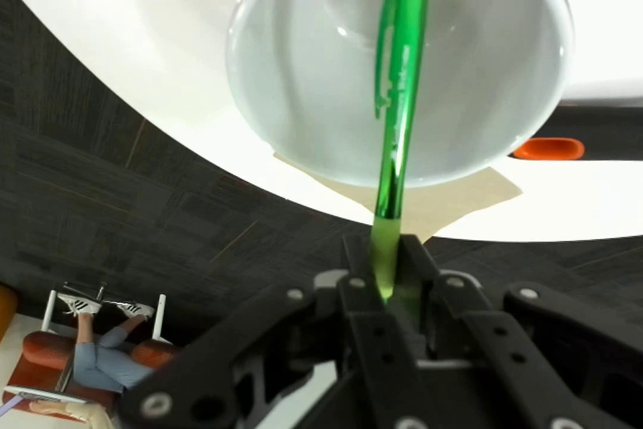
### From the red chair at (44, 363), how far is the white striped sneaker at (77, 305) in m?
Approximately 0.507 m

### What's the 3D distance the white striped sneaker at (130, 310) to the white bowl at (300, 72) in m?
Approximately 3.838 m

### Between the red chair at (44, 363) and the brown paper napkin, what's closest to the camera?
The brown paper napkin

